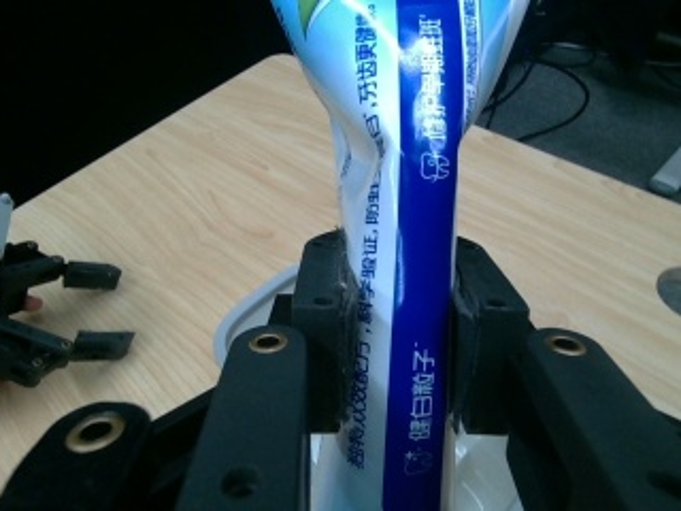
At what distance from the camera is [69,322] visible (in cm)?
37.9

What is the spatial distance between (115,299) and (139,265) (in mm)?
36

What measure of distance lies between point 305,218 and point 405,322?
34.2cm

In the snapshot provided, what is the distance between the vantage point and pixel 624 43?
4.681 ft

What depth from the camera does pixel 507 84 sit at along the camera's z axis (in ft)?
5.454

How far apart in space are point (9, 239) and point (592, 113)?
5.350ft

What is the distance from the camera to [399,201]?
8.1 centimetres

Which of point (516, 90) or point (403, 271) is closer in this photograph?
point (403, 271)

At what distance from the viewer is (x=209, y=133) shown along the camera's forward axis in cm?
52.1

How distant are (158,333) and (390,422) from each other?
0.317m

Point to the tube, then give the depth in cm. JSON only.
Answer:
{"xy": [411, 201], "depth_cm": 8.1}

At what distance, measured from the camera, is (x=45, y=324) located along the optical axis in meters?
0.380

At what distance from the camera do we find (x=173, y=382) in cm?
33.5

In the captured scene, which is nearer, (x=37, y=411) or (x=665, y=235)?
(x=37, y=411)

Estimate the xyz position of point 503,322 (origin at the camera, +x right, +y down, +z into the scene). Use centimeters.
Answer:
(2.7, 1.1, 7.6)

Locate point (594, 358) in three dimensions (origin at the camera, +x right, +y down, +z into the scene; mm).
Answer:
(39, 16, 69)

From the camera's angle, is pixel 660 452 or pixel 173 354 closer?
pixel 660 452

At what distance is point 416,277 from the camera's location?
8.2 centimetres
